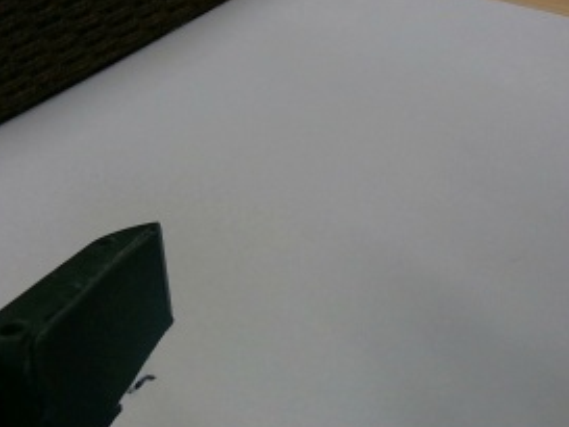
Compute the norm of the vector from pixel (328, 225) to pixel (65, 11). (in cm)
Close to 30.4 centimetres.

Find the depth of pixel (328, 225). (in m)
Looks like 0.251 metres.

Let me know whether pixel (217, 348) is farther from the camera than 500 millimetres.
no

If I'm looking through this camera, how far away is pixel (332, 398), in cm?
About 19.0 centimetres from the camera.

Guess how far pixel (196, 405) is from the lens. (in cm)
Approximately 20.4 centimetres.

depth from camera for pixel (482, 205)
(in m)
It's roughly 0.232 metres from the lens.

